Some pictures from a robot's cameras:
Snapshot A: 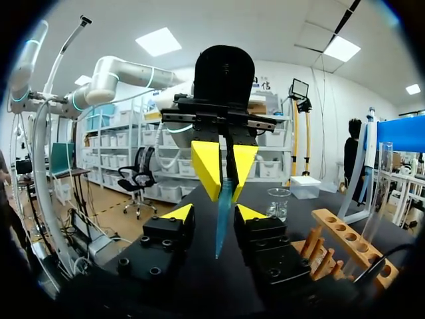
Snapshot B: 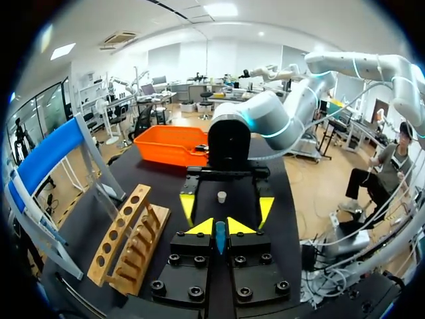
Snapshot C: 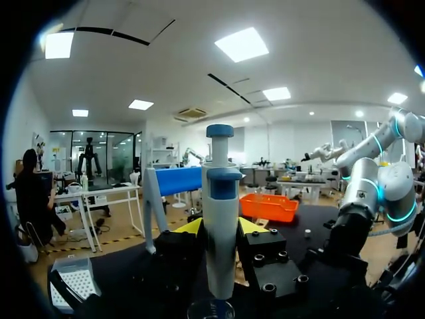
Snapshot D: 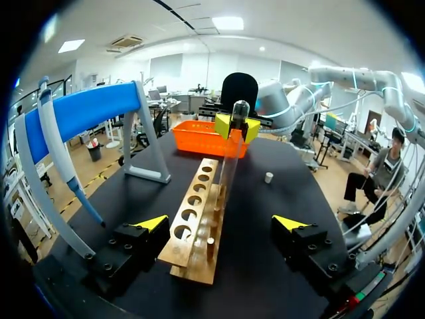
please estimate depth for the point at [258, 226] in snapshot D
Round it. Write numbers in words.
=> one foot
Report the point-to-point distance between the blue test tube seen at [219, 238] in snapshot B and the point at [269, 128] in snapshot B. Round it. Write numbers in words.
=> one foot
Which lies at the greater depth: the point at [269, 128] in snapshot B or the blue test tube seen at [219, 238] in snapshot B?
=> the point at [269, 128] in snapshot B
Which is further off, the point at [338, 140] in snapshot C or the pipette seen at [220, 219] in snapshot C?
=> the point at [338, 140] in snapshot C
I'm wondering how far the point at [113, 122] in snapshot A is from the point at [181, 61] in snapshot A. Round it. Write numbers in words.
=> six feet
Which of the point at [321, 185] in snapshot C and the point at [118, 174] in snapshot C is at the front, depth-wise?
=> the point at [321, 185] in snapshot C
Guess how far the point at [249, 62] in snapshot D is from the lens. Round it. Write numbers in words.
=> thirteen feet
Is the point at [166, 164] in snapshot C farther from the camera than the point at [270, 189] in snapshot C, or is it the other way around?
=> the point at [166, 164] in snapshot C
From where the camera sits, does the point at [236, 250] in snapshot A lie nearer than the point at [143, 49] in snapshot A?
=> yes
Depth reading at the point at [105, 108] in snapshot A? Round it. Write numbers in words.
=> eight feet
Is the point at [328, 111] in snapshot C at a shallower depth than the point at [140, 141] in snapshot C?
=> yes
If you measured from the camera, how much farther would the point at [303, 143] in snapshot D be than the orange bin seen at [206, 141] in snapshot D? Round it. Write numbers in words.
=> five feet
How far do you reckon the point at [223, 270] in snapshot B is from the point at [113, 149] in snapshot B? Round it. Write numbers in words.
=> nine feet
